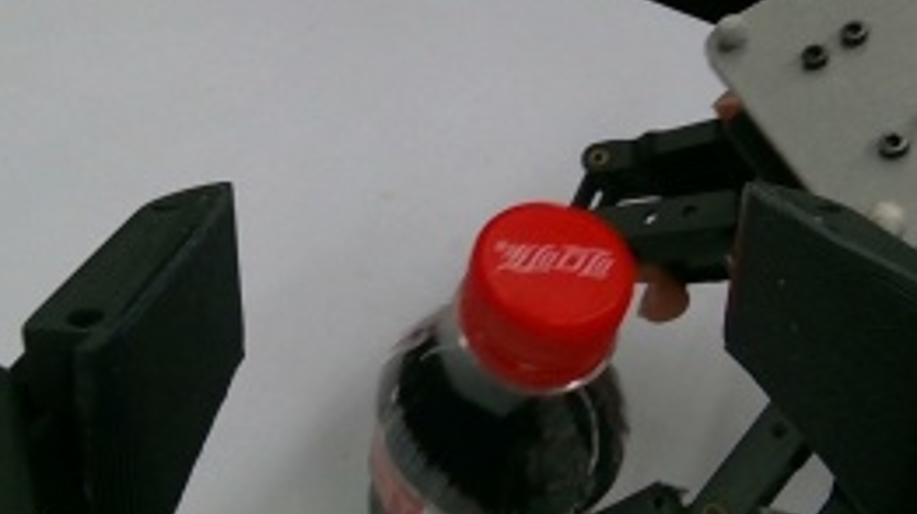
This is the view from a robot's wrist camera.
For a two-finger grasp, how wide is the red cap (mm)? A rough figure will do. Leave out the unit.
29
